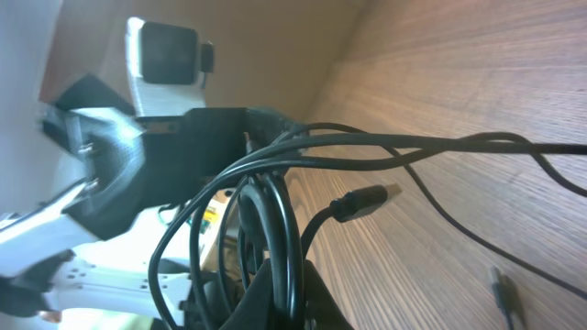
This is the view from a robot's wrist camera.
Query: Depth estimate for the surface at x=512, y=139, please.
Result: 26.6 cm
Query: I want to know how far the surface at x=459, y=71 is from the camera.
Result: 36.7 cm
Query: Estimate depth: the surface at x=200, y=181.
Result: 22.5 cm
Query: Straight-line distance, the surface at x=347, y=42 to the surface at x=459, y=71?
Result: 53.9 cm
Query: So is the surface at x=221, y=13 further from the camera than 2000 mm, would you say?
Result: no
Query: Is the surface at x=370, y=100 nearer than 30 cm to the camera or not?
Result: no
